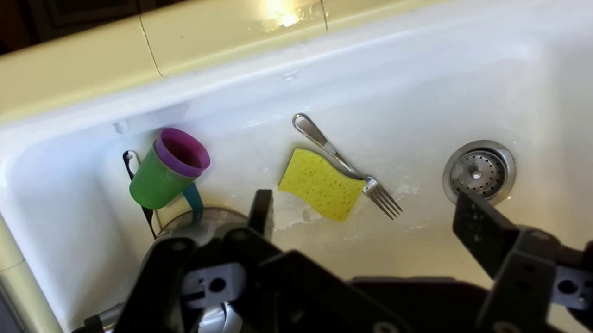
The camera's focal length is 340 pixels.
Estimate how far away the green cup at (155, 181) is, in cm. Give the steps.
True size ≈ 6.1 cm
Endpoints: (138, 168), (175, 196)
Size in the image = √((175 − 138)² + (196 − 168)²) = 46 px
Distance from the camera = focal length × true size ÷ size in the image = 340 × 6.1 ÷ 46 = 45.1 cm
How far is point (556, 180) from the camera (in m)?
0.510
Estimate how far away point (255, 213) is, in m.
0.133
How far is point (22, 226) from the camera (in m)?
0.382
